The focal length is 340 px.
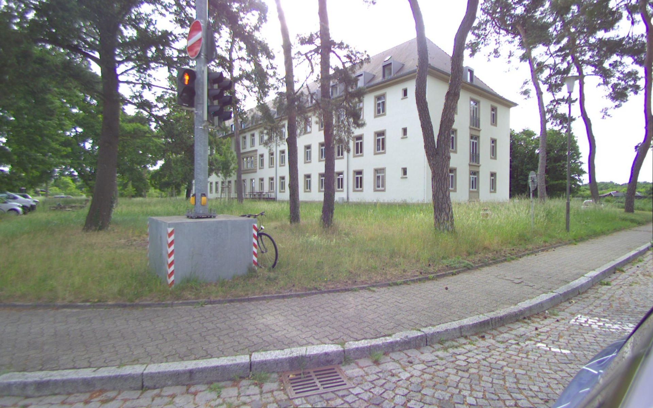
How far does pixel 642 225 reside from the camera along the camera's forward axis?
57.2 feet

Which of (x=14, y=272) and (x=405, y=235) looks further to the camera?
(x=405, y=235)

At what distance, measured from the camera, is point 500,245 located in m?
8.82

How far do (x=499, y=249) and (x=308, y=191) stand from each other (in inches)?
1341

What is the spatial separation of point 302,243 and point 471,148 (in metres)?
29.9

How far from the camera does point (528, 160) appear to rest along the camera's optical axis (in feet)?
244

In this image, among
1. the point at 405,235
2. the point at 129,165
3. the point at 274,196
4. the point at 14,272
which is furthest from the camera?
the point at 274,196

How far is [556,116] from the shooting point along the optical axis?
18532 millimetres

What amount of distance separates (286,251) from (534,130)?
88.2 m

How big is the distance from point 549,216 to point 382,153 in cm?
1955

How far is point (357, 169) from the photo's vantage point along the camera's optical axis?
3505 cm

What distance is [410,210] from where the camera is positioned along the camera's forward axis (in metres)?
19.4

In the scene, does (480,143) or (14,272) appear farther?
(480,143)

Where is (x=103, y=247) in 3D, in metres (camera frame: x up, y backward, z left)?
(-1.14, -8.46, 5.47)

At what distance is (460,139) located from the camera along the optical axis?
31840 millimetres

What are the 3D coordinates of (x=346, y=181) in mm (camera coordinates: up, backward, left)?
(1893, -36360, -2642)

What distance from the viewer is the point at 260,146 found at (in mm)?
51350

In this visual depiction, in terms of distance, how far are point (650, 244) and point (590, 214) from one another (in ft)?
15.0

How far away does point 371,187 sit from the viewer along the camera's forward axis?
33.5 m

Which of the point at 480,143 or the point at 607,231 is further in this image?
the point at 480,143

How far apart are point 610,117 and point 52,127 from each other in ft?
129

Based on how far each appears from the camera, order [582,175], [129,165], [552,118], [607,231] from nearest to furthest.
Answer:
1. [607,231]
2. [552,118]
3. [129,165]
4. [582,175]

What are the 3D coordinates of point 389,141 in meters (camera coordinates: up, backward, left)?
(5.34, -31.75, -6.33)
